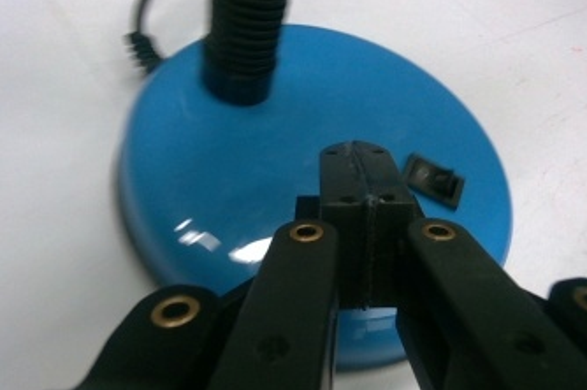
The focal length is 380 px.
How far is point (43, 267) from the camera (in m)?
0.11
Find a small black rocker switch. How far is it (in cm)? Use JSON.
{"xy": [434, 178], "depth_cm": 13.0}
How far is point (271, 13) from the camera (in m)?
0.11
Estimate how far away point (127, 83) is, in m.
0.15
